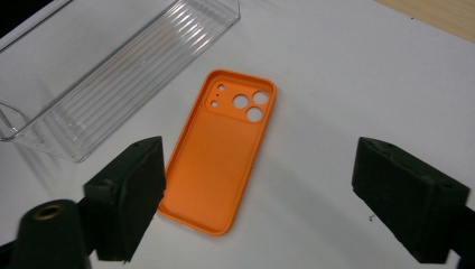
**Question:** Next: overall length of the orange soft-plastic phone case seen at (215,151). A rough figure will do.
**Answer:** 155 millimetres

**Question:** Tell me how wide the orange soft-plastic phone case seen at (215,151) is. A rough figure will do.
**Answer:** 76 millimetres

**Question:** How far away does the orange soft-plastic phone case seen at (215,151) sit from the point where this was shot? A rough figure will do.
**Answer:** 234 millimetres

